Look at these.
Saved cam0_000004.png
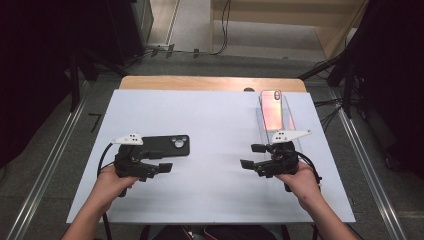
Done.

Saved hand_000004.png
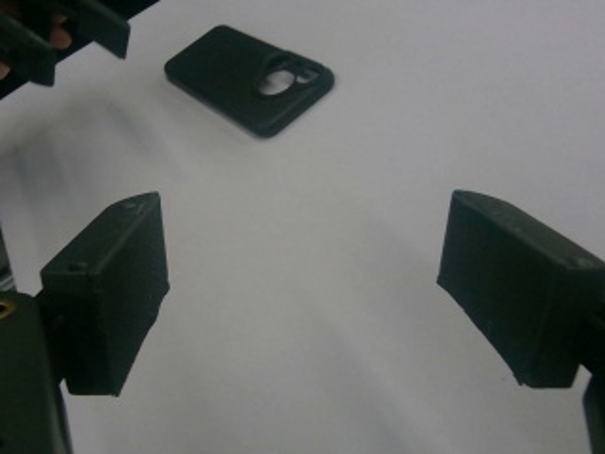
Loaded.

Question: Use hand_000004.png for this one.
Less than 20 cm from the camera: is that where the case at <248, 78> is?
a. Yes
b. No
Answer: b.

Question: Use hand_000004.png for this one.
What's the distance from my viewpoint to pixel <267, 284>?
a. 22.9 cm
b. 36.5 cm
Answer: a.

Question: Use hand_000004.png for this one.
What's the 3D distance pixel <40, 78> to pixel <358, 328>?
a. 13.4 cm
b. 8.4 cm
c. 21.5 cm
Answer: c.

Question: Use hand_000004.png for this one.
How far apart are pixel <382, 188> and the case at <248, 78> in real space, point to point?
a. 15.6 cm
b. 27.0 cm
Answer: a.

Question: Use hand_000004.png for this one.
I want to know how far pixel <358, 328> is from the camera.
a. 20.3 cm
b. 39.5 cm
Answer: a.

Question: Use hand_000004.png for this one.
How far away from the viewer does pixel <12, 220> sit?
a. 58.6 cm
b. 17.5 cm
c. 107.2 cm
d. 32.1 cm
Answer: d.

